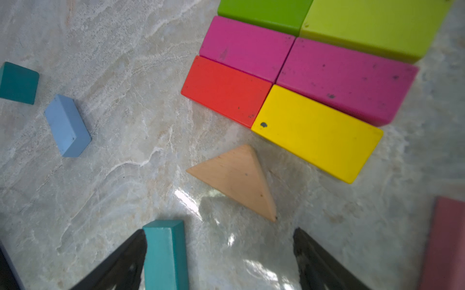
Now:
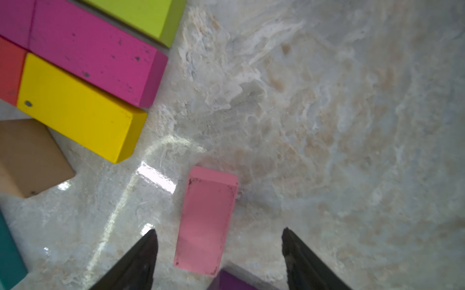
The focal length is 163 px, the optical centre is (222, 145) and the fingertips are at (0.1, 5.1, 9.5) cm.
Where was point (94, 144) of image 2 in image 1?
[326, 161]
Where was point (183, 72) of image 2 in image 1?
[419, 92]
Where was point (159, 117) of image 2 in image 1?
[383, 138]
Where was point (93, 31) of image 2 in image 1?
[344, 60]
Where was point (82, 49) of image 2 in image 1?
[330, 76]
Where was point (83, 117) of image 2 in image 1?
[320, 135]
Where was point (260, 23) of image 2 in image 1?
out of view
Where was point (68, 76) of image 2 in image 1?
[310, 100]
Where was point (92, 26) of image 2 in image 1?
[344, 57]
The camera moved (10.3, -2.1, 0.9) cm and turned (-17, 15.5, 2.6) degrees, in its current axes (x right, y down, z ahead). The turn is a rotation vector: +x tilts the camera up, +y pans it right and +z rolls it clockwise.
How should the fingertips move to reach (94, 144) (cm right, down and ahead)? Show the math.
In image 1: (326, 161)
Lens distortion: small
Without the rotation = (326, 161) rotated by (17, -15.5, -2.6) degrees = (273, 110)
Parallax in x = 273 - 94 = 179 px
Pixels from centre = 273 - 222 = 51 px
Depth = (focal length * move right - pixels from centre * move ahead) / parallax = (163 * 10.3 - 51 * 0.9) / 179 = (1678.9 - 45.9) / 179 = 1633 / 179 = 9.1 cm
Right of the camera = (x - centre x) * depth / focal length = (94 - 222) * 9.1 / 163 = -7.1 cm
Down from the camera = (y - centre y) * depth / focal length = (144 - 145) * 9.1 / 163 = -0.1 cm
From the fingertips = (right, down, depth) - fingertips = (-7.1, -0.1, 9.1) - (0.1, 5.1, 9.5) = (-7.2, -5.2, -0.4) cm
If I closed now, would that point be between the fingertips? no
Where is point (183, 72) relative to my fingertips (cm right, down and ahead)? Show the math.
In image 1: (419, 92)
Lens distortion: small
Without the rotation = (419, 92) rotated by (17, -15.5, -2.6) degrees = (350, 45)
Parallax in x = 350 - 183 = 167 px
Pixels from centre = 350 - 222 = 128 px
Depth = (focal length * move right - pixels from centre * move ahead) / parallax = (163 * 10.3 - 128 * 0.9) / 167 = (1678.9 - 115.2) / 167 = 1563.7 / 167 = 9.4 cm
Right of the camera ~ -2.2 cm
Down from the camera ~ -3.9 cm
From the fingertips = (right, down, depth) - fingertips = (-2.2, -3.9, 9.4) - (0.1, 5.1, 9.5) = (-2.3, -9.0, -0.1) cm
If I closed now, would that point be between the fingertips? no
